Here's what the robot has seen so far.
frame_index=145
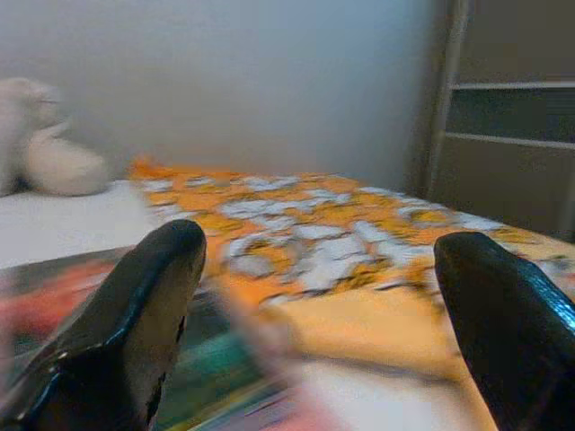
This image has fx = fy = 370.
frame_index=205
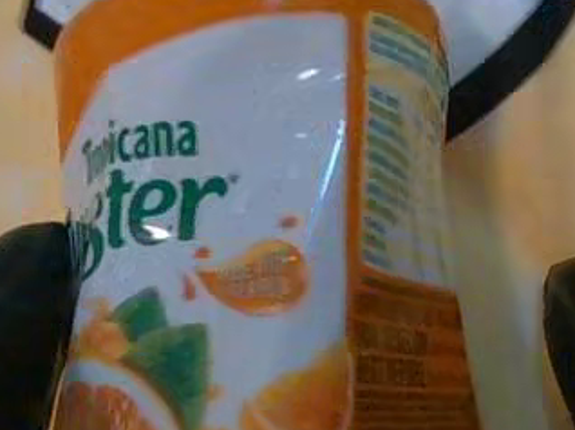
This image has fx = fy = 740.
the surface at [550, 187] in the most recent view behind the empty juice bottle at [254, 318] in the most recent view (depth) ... 3.4 centimetres.
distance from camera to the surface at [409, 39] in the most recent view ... 8.9 centimetres.
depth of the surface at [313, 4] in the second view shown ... 8.4 centimetres.
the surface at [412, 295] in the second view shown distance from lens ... 8.0 centimetres.
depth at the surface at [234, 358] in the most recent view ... 7.3 centimetres.
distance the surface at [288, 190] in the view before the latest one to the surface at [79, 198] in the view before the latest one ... 55.5 centimetres.
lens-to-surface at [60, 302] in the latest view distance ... 8.7 centimetres.
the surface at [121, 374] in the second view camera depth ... 7.6 centimetres.
